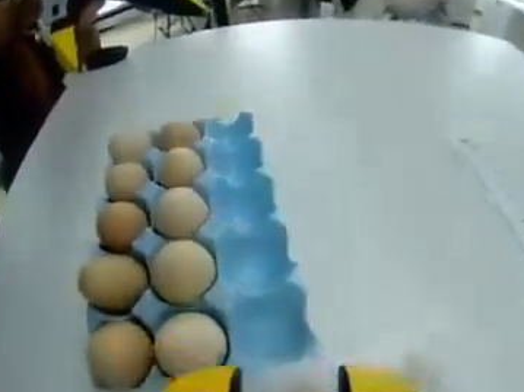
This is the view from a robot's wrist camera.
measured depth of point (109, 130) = 37 centimeters
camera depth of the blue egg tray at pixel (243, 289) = 18 centimeters
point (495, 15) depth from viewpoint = 197 centimeters
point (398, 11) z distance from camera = 162 centimeters
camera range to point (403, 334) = 15 centimeters
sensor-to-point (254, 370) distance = 15 centimeters
